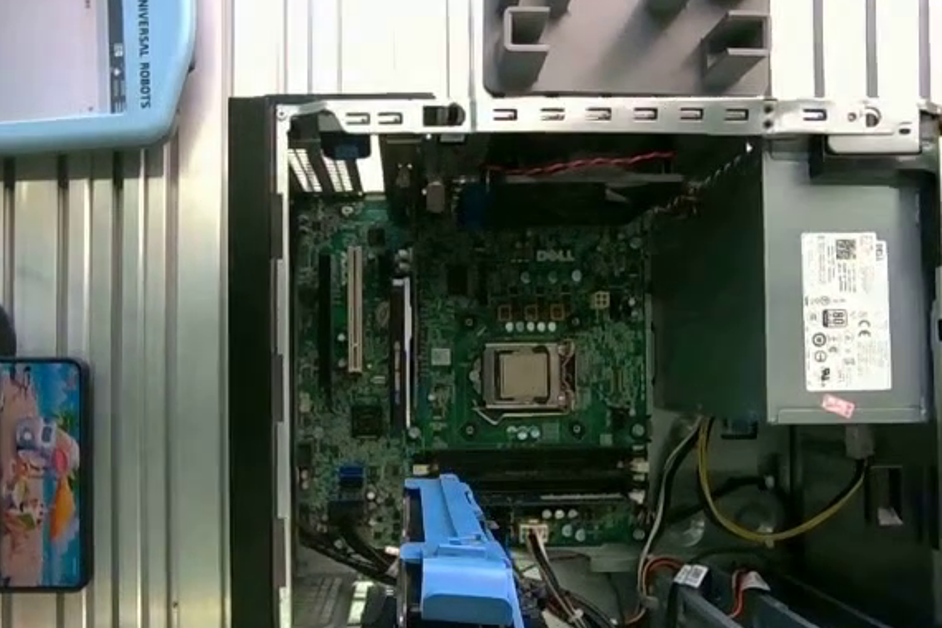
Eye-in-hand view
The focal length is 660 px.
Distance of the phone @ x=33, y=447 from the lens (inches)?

18 inches

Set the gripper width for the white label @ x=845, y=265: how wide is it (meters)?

0.04 meters

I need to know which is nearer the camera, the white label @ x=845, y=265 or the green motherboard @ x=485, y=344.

the white label

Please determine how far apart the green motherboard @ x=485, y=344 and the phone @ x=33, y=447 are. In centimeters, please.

32 centimeters

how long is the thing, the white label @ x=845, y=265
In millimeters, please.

77 millimeters

